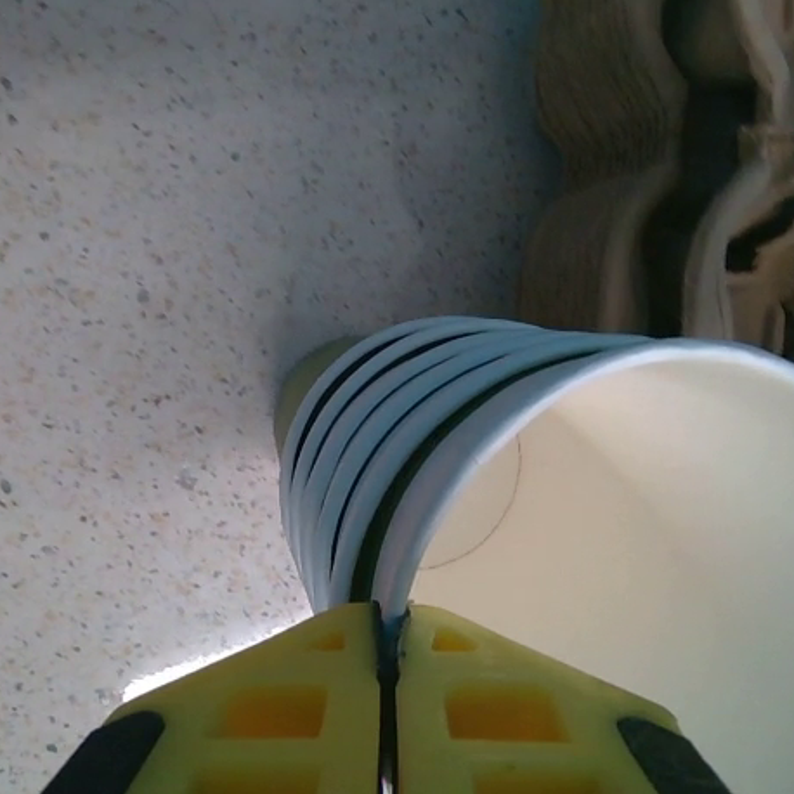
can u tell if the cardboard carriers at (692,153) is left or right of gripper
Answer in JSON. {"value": "right"}
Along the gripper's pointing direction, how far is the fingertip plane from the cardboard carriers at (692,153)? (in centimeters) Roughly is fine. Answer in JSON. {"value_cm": 13}
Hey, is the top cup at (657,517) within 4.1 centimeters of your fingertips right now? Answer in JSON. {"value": false}
